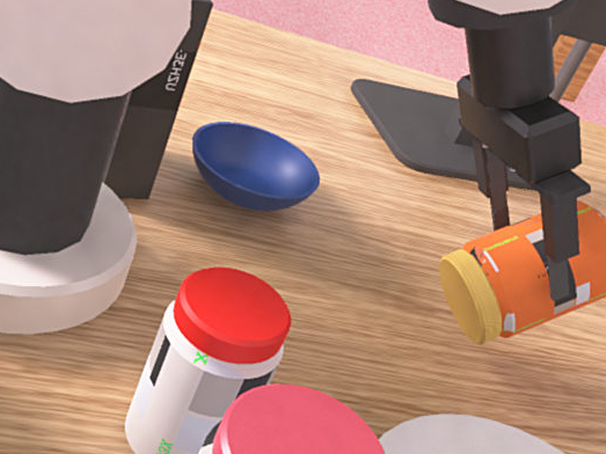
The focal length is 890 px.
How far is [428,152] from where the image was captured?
86.3 centimetres

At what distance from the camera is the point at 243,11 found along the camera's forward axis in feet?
9.18

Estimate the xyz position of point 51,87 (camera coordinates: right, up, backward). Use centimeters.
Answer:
(-11.8, 6.5, -41.8)

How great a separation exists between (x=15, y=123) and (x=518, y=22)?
0.853 ft

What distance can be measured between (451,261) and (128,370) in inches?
8.54

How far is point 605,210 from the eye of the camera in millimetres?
933

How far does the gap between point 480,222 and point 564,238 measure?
28.0 centimetres

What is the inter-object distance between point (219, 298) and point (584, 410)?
329mm

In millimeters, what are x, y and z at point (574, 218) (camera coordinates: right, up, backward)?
(159, 5, -519)

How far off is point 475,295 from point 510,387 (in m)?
0.10

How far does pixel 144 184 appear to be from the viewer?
63.2cm

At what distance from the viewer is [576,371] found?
663 millimetres

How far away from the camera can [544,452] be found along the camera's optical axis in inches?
21.13

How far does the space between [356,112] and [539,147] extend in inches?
16.76

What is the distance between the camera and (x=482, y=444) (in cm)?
53.0

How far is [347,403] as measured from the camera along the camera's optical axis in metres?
0.54

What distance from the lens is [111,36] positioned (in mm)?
406

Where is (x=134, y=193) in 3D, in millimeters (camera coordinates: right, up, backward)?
(-119, 23, -634)
